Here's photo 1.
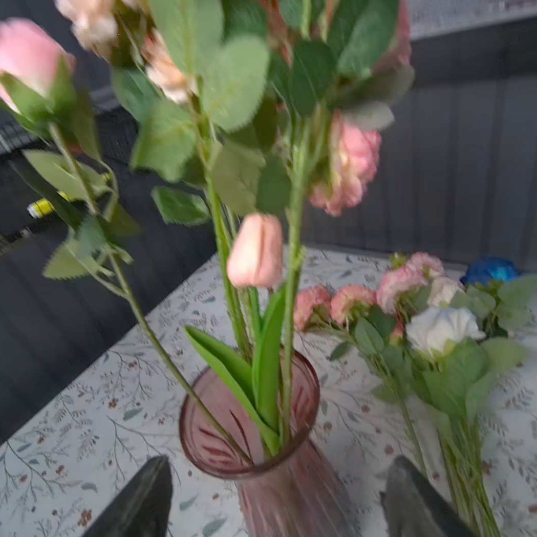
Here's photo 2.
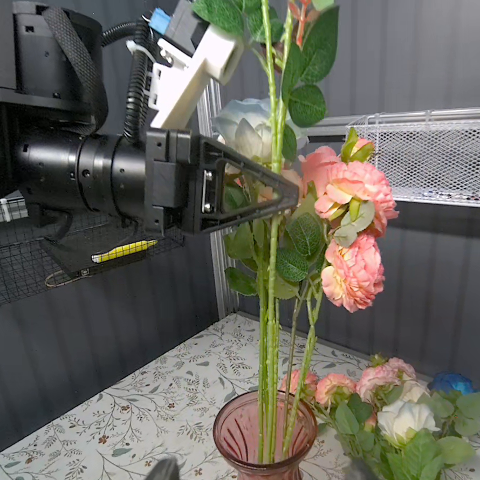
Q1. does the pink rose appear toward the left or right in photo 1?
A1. left

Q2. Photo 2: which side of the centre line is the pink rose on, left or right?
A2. right

